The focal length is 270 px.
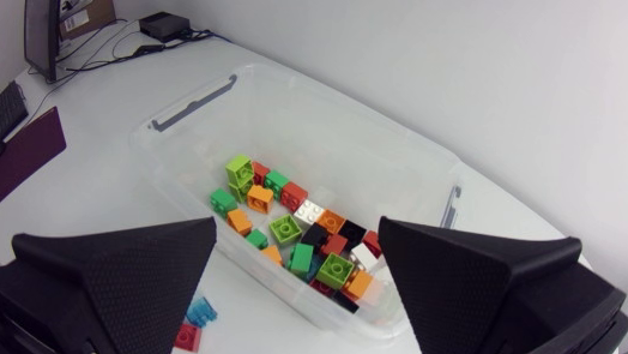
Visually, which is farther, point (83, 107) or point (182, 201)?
point (83, 107)

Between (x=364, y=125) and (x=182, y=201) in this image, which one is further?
(x=364, y=125)

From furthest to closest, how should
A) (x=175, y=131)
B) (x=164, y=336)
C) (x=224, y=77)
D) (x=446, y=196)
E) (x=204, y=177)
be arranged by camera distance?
(x=204, y=177) → (x=224, y=77) → (x=175, y=131) → (x=446, y=196) → (x=164, y=336)

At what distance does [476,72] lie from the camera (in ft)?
1.30

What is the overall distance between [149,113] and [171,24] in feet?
1.49

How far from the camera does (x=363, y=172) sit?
304mm

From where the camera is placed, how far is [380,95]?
0.56 m

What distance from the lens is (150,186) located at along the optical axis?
15.13 inches

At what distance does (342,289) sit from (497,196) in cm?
37.3

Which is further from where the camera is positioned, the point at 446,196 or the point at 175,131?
the point at 175,131

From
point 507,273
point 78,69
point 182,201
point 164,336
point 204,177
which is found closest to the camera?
point 507,273

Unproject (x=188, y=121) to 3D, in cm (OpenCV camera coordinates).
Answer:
(-13.7, -5.9, 27.3)

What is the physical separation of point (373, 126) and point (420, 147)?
2.03 inches

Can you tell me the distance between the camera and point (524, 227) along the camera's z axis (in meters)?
0.41

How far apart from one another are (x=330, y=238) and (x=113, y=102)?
594 mm

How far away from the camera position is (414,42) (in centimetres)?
44.1

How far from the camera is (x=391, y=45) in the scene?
47.5 centimetres

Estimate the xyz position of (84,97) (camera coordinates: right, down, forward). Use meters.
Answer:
(-0.620, -0.200, 0.520)

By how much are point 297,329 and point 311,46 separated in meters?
0.58

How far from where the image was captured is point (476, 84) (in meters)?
0.41

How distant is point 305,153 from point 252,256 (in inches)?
7.79

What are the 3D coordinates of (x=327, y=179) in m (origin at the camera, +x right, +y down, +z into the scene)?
(0.017, 0.003, 0.343)

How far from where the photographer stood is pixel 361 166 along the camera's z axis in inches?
11.92
